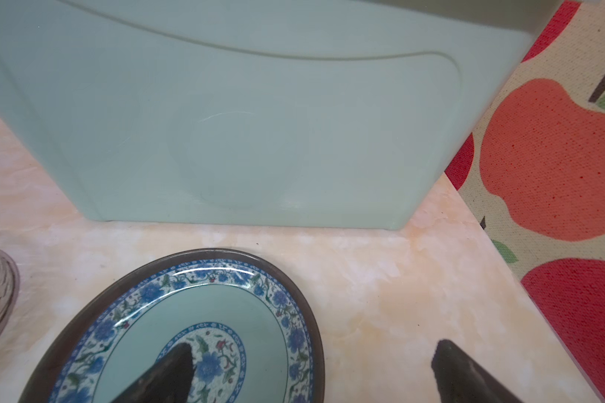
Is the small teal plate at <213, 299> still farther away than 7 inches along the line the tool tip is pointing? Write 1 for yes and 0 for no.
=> 0
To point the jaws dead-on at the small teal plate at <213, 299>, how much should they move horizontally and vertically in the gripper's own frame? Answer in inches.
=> left by 2.7, down by 1.8
